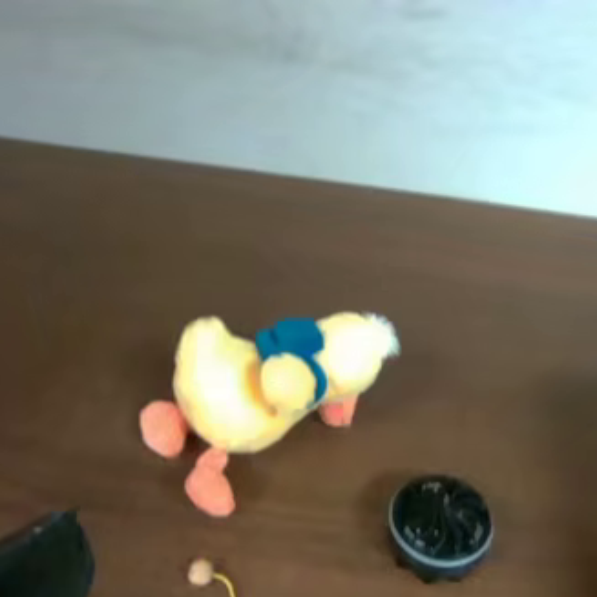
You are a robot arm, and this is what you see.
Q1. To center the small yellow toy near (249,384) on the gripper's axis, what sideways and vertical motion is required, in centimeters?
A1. Left by 6.4 cm, down by 8.6 cm

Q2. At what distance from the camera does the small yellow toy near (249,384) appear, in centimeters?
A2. Approximately 30.3 cm

